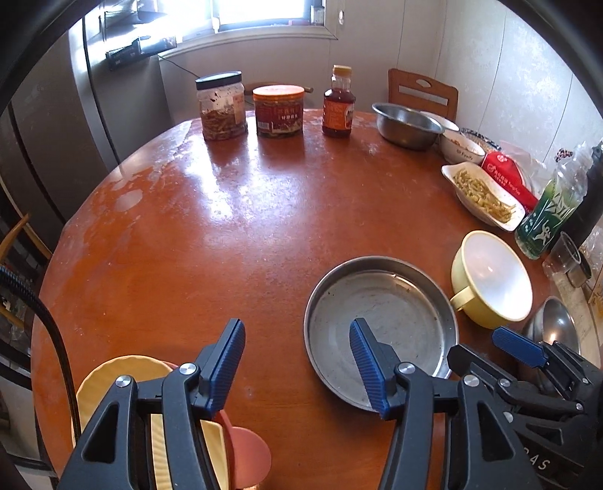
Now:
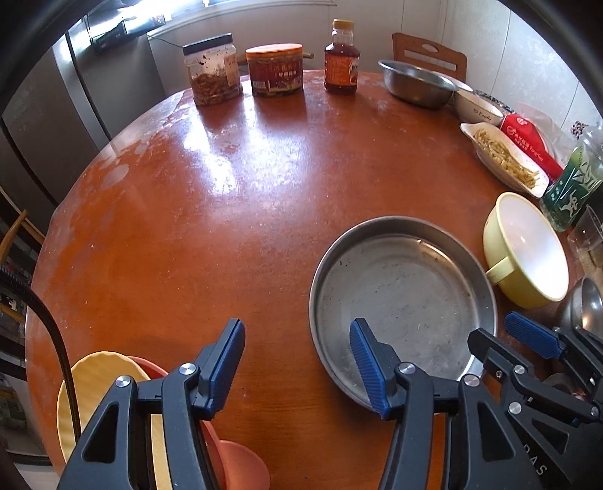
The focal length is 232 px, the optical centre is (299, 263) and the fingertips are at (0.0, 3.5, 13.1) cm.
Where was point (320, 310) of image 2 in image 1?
[312, 329]
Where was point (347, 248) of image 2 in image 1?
[334, 281]
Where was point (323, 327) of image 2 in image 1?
[314, 343]
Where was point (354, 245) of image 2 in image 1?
[340, 279]
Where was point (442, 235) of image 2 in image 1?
[413, 271]
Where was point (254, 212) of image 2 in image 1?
[259, 248]
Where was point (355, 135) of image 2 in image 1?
[347, 180]
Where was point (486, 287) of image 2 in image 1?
[450, 312]
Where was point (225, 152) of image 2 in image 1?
[233, 191]
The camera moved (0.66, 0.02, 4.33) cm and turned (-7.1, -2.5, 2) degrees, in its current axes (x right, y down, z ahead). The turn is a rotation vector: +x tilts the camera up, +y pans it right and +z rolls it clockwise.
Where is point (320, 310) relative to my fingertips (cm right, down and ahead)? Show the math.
Same point in image 1: (312, 329)
Lens distortion: too large to triangulate
Depth ≈ 14.5 cm
Right of the camera = (x - centre x) * depth / focal length = (320 - 299) * 14.5 / 232 = 1.3 cm
Down from the camera = (y - centre y) * depth / focal length = (310 - 263) * 14.5 / 232 = 2.9 cm
From the fingertips = (right, down, depth) - fingertips = (1.3, 2.9, 14.5) - (0.0, 3.5, 13.1) = (1.3, -0.6, 1.4) cm
Is that point where the fingertips would close? no
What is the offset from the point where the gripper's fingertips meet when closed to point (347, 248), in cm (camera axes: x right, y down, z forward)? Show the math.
Same point in image 1: (334, 281)
Lens distortion: small
Corrected for the turn = (334, 281) rotated by (7.1, 2.5, -2) degrees = (344, 251)
Disparity in x = 344 - 347 = -3 px, too small to triangulate
Depth ≈ 15.9 cm
Right of the camera = (x - centre x) * depth / focal length = (347 - 299) * 15.9 / 232 = 3.3 cm
Down from the camera = (y - centre y) * depth / focal length = (248 - 263) * 15.9 / 232 = -1.0 cm
From the fingertips = (right, down, depth) - fingertips = (3.3, -1.0, 15.9) - (0.0, 3.5, 13.1) = (3.3, -4.5, 2.8) cm
Is that point where the fingertips would close? no
